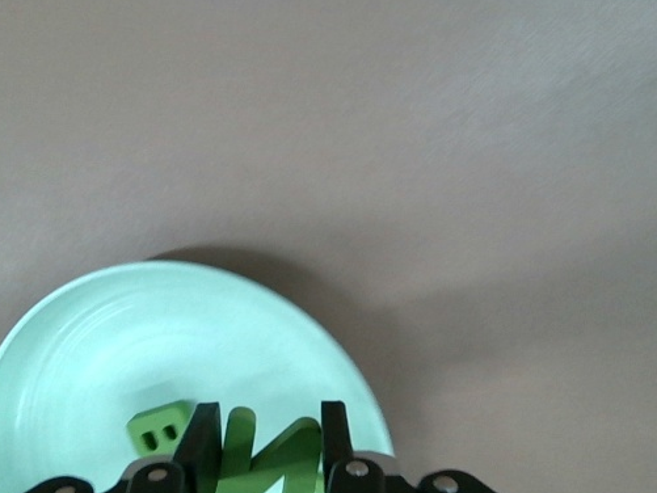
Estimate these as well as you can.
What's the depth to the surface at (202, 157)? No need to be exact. Close to 214 mm.
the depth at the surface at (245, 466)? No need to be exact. Close to 152 mm.
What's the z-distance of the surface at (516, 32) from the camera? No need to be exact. Roughly 195 mm from the viewpoint.
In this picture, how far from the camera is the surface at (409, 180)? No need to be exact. It's about 208 mm away.
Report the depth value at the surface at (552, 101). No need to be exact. I'd estimate 198 mm.
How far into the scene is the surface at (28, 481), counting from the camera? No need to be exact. I'd estimate 229 mm.
